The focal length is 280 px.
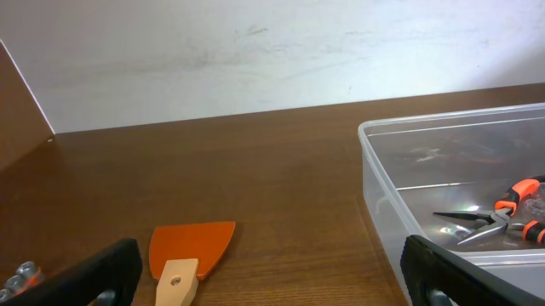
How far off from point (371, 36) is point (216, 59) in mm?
315

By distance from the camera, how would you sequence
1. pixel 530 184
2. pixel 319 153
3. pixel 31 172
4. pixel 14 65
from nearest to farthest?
pixel 530 184
pixel 319 153
pixel 31 172
pixel 14 65

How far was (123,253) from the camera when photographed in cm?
8.5

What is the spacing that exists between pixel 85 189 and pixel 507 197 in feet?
1.894

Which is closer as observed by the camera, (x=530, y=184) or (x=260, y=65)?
(x=530, y=184)

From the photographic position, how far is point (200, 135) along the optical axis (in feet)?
1.830

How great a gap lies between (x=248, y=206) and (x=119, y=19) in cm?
45.2

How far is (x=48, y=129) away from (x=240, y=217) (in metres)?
0.570

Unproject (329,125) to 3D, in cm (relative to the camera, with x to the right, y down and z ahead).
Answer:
(10.7, -5.5, 53.1)

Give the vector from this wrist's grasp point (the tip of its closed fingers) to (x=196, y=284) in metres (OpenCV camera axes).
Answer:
(-0.073, 0.092, 0.169)

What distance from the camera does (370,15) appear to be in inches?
20.80

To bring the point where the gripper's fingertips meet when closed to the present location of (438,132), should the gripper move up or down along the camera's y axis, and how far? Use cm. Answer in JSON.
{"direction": "up", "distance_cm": 5.8}

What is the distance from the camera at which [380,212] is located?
27.1cm

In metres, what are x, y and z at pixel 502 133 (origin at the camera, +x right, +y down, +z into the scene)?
(0.263, -0.024, 0.313)

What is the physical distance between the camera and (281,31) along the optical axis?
0.541 m

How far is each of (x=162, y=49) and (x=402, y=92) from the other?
0.516 meters

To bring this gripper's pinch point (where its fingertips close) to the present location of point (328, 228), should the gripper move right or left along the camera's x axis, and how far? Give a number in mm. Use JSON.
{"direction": "right", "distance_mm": 64}

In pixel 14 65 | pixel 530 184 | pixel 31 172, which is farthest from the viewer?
pixel 14 65

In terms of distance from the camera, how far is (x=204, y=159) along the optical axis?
18.81 inches

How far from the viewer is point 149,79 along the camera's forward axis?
1.920 ft

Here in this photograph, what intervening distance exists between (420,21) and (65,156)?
0.752 m

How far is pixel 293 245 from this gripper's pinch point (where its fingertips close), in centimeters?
21.8

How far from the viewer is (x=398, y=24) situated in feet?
1.759

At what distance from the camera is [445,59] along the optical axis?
56.9cm

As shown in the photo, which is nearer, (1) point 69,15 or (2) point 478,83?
(1) point 69,15

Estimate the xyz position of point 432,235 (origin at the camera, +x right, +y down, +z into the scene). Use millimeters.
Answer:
(168, 86, 290)

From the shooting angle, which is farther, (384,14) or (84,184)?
(384,14)
